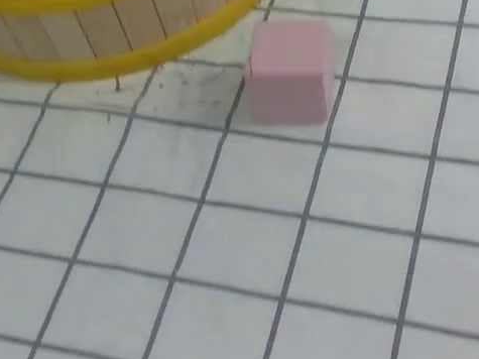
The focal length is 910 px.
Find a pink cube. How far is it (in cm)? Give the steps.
Location: (288, 74)
Edges: (290, 21), (290, 123)
Span in pixels = 123 - 21 = 102 px
Physical span ≈ 4.7 cm
Distance from the camera = focal length · physical span / span in pixels = 910 · 4.7 / 102 = 41.9 cm
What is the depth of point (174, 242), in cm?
40.5
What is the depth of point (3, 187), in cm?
43.5
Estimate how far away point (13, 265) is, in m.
0.408
